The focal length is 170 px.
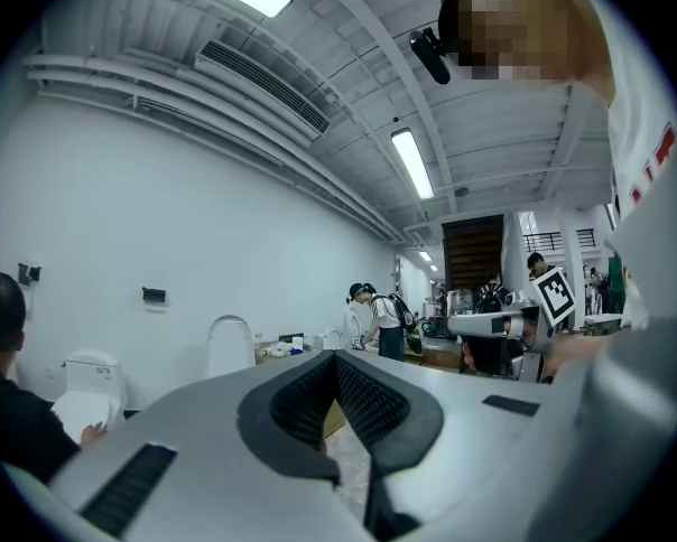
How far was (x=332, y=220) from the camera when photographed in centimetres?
248.8

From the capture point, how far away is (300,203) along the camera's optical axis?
2.036 metres

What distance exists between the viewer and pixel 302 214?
203.6cm

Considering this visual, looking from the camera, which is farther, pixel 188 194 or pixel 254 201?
pixel 254 201

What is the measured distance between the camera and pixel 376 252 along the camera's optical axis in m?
3.483

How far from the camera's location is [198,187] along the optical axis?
1127 millimetres

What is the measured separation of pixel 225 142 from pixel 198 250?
1117 mm

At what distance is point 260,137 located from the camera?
1.228m

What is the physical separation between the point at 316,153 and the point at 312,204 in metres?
0.656

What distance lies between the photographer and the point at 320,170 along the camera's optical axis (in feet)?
5.494

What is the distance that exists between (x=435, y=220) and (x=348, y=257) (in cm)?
186.4

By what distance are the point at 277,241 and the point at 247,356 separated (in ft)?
3.827

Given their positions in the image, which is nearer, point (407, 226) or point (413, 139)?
point (413, 139)

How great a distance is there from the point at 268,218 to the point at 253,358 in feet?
4.455

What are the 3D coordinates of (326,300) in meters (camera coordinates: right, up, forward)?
(-0.156, -0.398, 2.228)

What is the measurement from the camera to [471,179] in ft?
6.212

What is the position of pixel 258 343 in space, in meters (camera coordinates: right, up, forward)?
(-0.747, -0.683, 1.422)

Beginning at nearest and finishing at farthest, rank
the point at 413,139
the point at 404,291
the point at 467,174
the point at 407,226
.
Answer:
the point at 413,139 < the point at 467,174 < the point at 407,226 < the point at 404,291

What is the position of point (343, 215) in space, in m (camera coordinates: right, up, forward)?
(0.087, 0.921, 2.722)

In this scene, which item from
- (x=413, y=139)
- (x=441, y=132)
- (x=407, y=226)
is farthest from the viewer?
(x=407, y=226)

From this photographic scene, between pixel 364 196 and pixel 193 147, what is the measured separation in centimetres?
243.3

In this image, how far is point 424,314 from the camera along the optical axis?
4.511 meters

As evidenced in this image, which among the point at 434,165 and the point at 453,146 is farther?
the point at 434,165
